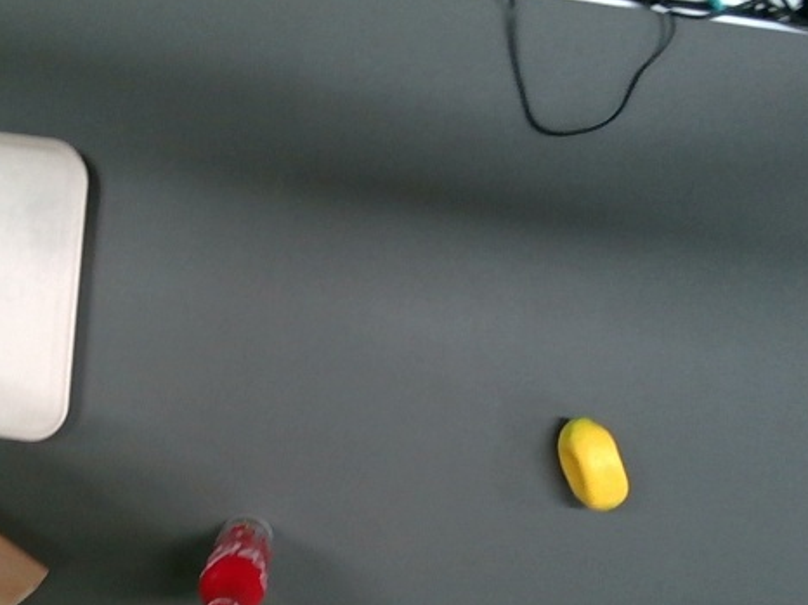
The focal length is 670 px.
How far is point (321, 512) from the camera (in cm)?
63.8
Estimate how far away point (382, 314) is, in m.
0.619
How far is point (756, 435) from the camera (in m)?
0.636
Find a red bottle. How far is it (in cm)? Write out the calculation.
Location: (236, 574)
Edge pixels: (202, 572), (264, 593)
Size in the image = √((264 - 202)² + (593 - 572)²) = 65 px
Physical size ≈ 5.1 cm
Depth = focal length · physical size / size in the image = 670 · 5.1 / 65 = 52.6 cm
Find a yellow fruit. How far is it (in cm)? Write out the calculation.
Location: (590, 458)
Edge pixels: (575, 418), (608, 509)
Size in the image = √((608 - 575)² + (509 - 418)²) = 97 px
Physical size ≈ 8.6 cm
Depth = focal length · physical size / size in the image = 670 · 8.6 / 97 = 59.4 cm
